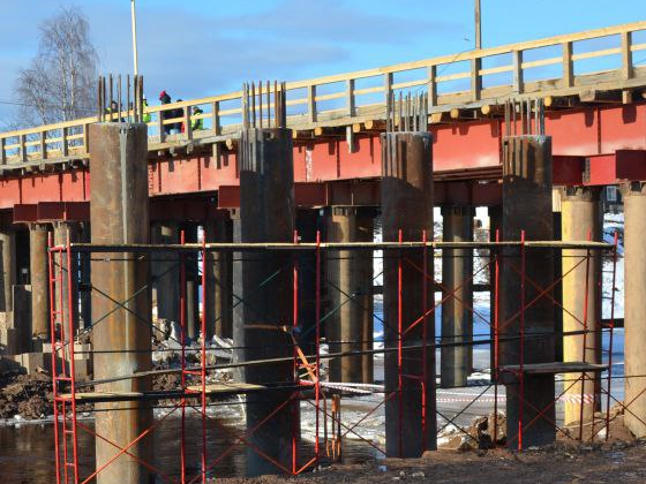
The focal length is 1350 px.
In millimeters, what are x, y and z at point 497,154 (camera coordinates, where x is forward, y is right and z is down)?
(22264, 2844, -1419)

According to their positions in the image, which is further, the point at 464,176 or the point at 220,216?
the point at 220,216

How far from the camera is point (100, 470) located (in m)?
15.5

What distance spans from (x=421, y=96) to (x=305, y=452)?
5.77 metres

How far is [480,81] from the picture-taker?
21.9 m

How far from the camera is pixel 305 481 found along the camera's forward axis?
14672 mm

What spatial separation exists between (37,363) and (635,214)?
46.2 ft

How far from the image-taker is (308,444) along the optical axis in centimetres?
2134

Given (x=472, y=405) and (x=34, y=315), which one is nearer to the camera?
(x=472, y=405)

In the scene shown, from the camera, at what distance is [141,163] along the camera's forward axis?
52.8ft

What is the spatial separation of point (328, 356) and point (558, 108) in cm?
603

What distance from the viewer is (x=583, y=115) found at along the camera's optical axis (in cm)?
2071

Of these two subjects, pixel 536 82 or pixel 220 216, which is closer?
pixel 536 82

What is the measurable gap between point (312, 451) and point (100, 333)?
7.13 m

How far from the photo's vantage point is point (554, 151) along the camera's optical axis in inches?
837

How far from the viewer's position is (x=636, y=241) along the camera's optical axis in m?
18.7

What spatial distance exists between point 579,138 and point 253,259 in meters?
6.17

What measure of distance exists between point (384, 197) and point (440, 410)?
777 centimetres

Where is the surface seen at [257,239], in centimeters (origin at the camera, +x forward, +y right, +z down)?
(1750, -85, -4)

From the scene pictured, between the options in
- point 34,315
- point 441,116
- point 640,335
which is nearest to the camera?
point 640,335

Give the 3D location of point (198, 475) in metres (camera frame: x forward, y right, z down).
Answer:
(18.53, -1.71, 3.22)

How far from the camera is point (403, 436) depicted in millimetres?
17376

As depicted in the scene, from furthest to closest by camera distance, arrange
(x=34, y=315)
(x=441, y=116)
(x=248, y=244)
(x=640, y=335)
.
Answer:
(x=34, y=315) → (x=441, y=116) → (x=640, y=335) → (x=248, y=244)
